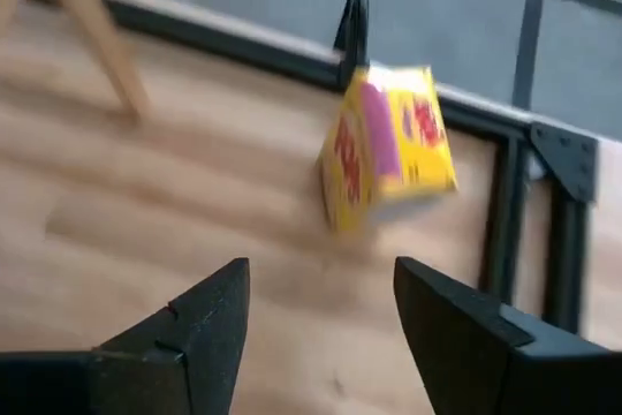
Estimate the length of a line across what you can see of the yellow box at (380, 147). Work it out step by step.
True span ≈ 7.4 cm
Opposite edges: (363, 68), (394, 205)
Apparent span = √((394 - 363)² + (205 - 68)²) = 140 px
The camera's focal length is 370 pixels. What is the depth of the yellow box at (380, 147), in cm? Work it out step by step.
Distance from the camera = focal length · true span / apparent span = 370 · 7.4 / 140 = 19.6 cm
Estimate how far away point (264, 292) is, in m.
0.28
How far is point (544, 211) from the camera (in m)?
0.31
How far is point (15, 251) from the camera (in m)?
0.27
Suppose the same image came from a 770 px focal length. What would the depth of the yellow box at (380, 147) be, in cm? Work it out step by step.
Distance from the camera = focal length · true span / apparent span = 770 · 7.4 / 140 = 40.7 cm
